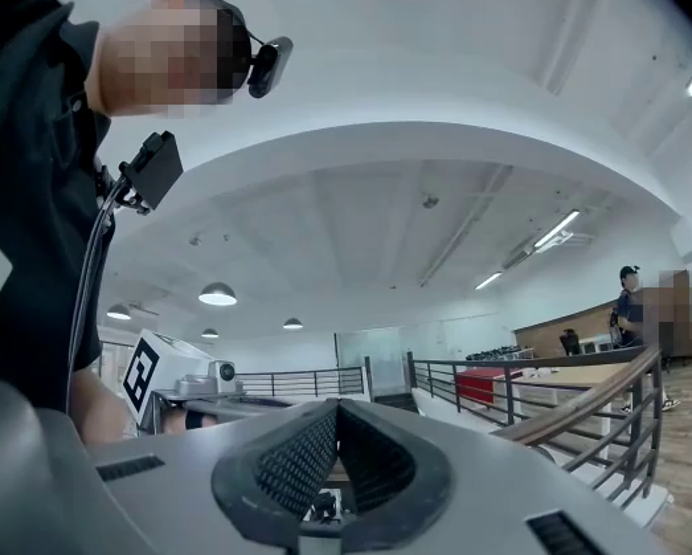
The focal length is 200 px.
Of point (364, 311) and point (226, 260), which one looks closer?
point (226, 260)

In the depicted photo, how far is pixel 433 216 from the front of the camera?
11.501ft

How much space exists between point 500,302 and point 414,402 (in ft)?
14.907

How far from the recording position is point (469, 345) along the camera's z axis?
5.692 meters

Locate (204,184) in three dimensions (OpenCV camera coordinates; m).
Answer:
(-0.772, -0.533, 0.924)

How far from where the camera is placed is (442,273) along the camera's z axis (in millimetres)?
5600

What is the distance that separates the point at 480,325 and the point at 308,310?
228.65 inches

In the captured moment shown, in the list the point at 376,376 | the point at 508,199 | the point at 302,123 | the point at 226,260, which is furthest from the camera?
the point at 376,376

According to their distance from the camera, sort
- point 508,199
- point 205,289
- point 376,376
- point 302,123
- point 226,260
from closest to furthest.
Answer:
point 302,123
point 205,289
point 508,199
point 226,260
point 376,376

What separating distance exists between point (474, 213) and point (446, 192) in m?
0.733

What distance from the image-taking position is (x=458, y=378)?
286.2cm

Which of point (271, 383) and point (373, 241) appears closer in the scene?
point (373, 241)

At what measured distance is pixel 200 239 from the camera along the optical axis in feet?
8.093

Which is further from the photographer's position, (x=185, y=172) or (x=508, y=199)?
(x=508, y=199)

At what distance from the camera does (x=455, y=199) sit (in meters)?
3.067

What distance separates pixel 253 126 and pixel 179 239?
3.421 meters

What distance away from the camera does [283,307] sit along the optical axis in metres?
6.472

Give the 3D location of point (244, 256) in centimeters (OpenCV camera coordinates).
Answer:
(-216.7, -48.7, 397.7)

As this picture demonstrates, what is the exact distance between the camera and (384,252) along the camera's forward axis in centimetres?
456.3

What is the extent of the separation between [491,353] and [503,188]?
5.059 metres

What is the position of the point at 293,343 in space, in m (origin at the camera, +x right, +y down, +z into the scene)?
(-1.745, 2.163, 6.158)

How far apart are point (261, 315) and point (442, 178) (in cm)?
636.2

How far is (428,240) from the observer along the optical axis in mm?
4184
